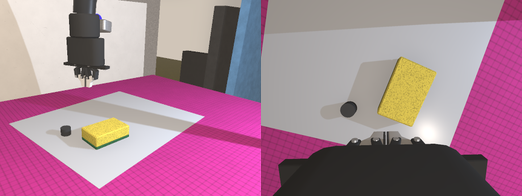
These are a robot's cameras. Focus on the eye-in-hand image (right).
Depth reading at the sponge at (406, 91), in centimetres? Just the number.
21.6
Tell me how far into the scene the cap at (348, 109) sits, measured from the camera. I need it in centimetres. Just the number.
22.9
For the log: distance between the cap at (348, 109) and the sponge at (406, 91), in centimetres? Just the number.
10.0
what depth is the spot at (448, 88) at
I need it in centimetres. Just the number.
25.1
the camera and the spot at (487, 62) more than 18cm apart? (Y/N)
Y
quick q: the spot at (494, 28) under 10cm from the cam? (Y/N)
N
How far apart, point to point, are the spot at (417, 22) and the spot at (448, 88), in centimetres? Just the number.
12.7
